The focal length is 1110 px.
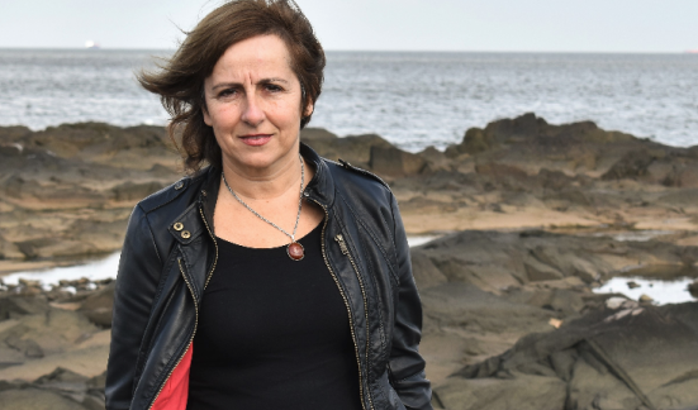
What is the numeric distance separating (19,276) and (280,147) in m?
12.0

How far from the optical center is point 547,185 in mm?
21338

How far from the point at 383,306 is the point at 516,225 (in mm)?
15551

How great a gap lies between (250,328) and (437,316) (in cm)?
809

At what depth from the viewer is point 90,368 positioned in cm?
894

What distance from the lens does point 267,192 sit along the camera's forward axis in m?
2.61

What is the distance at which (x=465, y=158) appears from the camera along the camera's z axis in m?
25.0

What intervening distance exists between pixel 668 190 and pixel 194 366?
63.1 feet

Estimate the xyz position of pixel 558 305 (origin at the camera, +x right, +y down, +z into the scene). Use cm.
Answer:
(214, 103, 1128)

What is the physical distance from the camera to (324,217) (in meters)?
2.56

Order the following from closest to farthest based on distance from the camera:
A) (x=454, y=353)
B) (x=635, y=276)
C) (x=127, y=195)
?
(x=454, y=353)
(x=635, y=276)
(x=127, y=195)

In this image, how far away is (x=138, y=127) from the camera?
2880cm

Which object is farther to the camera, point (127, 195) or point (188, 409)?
point (127, 195)

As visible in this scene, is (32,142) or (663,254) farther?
(32,142)

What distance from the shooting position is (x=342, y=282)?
8.18 ft

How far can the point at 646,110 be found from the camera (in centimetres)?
6519

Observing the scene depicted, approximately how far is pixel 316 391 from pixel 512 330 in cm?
797

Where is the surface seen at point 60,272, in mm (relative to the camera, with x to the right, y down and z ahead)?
(-3580, 841, 14085)

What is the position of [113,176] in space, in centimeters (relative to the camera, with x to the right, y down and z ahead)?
(-471, -57, 2262)

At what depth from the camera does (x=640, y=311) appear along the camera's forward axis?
8864 mm

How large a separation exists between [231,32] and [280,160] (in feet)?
1.03

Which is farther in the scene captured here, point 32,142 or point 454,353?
point 32,142

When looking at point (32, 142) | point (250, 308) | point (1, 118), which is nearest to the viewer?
point (250, 308)
